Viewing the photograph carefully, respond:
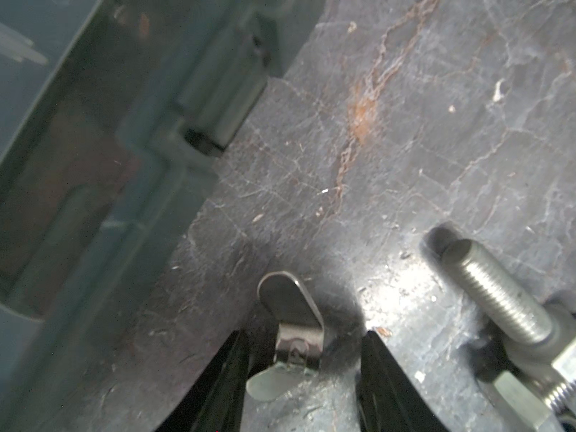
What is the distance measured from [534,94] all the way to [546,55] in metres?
0.015

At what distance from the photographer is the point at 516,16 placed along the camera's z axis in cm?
8.6

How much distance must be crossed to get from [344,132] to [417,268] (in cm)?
5.9

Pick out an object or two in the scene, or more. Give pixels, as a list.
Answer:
- silver wing nut [286, 299]

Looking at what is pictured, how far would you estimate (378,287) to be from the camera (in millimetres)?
97

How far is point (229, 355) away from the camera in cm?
8.4

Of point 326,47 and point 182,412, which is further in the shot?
point 326,47

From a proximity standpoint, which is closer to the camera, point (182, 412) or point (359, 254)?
point (182, 412)

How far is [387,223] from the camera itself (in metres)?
0.095

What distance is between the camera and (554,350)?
0.252 feet

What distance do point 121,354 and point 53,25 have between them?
0.109m

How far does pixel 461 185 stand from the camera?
9.3 cm

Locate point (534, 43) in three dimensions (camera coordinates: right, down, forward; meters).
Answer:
(0.098, -0.064, 0.087)

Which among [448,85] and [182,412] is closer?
[182,412]

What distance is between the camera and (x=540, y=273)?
0.096 m

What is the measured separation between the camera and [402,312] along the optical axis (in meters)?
0.098

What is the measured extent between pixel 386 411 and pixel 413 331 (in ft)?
0.144

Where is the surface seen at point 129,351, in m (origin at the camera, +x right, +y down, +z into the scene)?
(-0.062, 0.050, 0.101)
